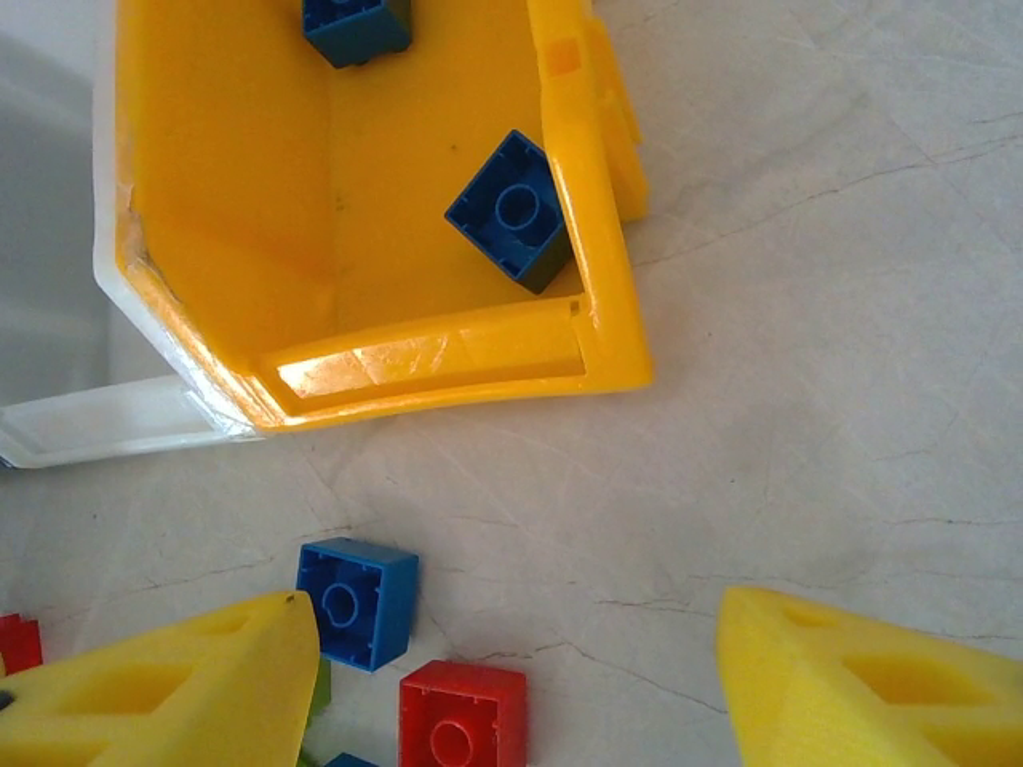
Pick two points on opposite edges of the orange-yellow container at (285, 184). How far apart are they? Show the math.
Physical span ≈ 14.0 cm
Edges: (109, 215), (641, 215)
Apparent span = 641 - 109 = 532 px
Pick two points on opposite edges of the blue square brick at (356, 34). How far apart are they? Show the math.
Physical span ≈ 3.5 cm
Edges: (306, 34), (411, 34)
Apparent span = 411 - 306 = 105 px
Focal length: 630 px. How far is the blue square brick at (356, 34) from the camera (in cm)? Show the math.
Depth = focal length * physical span / apparent span = 630 * 3.5 / 105 = 21.0 cm
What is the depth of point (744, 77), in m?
0.179
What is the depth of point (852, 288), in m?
0.163
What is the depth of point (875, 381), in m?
0.159
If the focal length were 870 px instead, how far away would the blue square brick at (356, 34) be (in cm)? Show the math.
Depth = focal length * physical span / apparent span = 870 * 3.5 / 105 = 29.0 cm
